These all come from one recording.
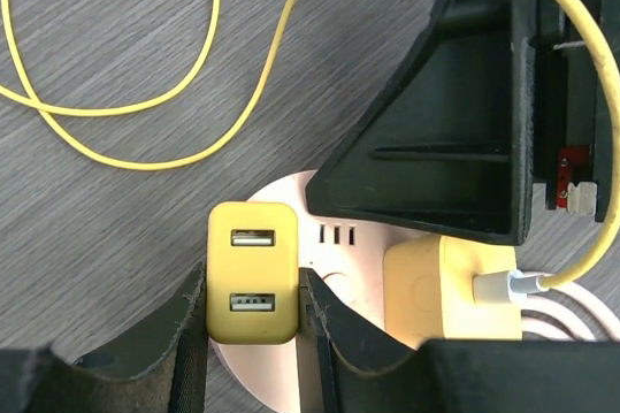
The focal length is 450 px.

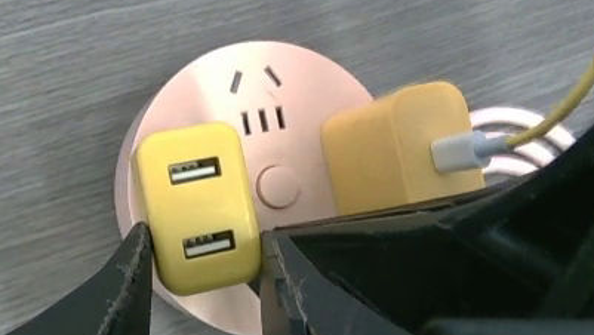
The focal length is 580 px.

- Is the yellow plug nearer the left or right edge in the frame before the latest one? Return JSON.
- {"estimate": "right"}
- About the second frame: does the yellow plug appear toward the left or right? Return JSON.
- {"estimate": "left"}
